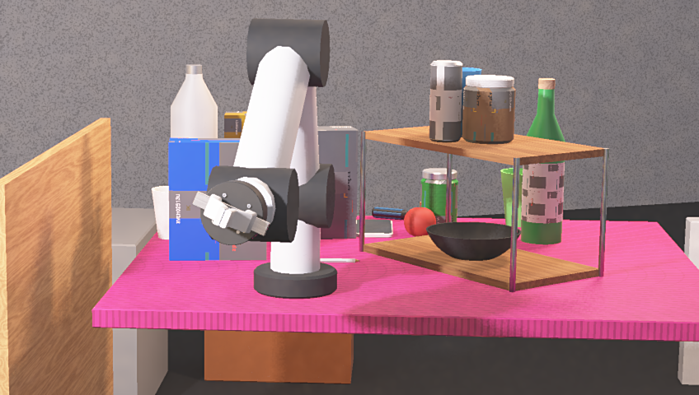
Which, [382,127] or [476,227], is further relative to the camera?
[382,127]

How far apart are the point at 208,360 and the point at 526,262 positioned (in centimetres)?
172.5

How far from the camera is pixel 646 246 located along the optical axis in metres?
2.868

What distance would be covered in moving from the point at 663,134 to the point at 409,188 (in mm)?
1282

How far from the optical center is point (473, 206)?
6760 mm

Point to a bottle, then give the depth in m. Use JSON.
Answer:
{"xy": [543, 178], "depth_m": 2.849}

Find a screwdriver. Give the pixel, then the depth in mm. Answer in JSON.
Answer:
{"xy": [388, 213], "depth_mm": 3090}

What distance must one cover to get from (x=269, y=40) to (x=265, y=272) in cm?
37.6

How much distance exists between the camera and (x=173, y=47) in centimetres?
612.5

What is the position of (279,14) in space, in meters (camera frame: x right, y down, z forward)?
(-0.279, -0.736, 6.274)

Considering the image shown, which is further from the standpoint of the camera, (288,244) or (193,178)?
(193,178)

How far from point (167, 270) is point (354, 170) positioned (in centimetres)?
44.7

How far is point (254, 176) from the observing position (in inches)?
82.03

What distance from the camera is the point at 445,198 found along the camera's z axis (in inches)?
115.78

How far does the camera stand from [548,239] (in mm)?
2869

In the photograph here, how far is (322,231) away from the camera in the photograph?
9.455 feet

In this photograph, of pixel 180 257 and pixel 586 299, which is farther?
pixel 180 257

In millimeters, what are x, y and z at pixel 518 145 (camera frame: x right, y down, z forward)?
(281, -87, 2599)

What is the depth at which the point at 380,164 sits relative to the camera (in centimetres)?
655.4
